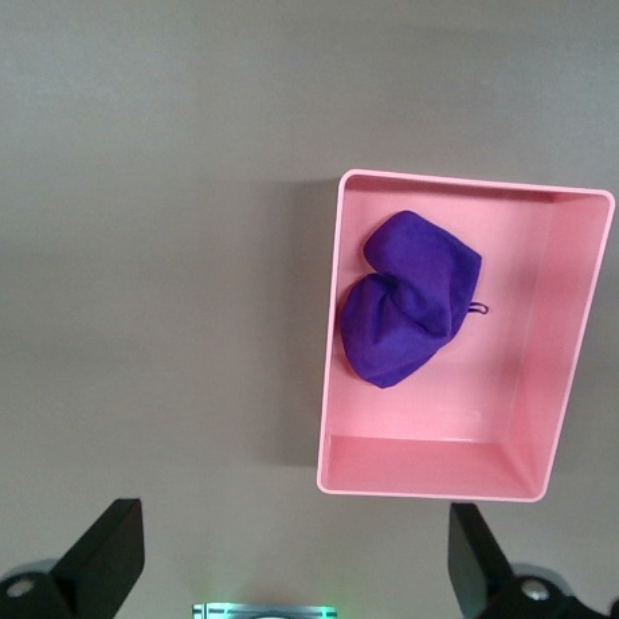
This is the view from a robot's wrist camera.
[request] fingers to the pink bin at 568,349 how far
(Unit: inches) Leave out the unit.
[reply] 16.4
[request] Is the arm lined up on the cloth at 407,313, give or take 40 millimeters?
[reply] no
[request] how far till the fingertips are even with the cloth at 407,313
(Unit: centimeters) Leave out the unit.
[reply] 37.6
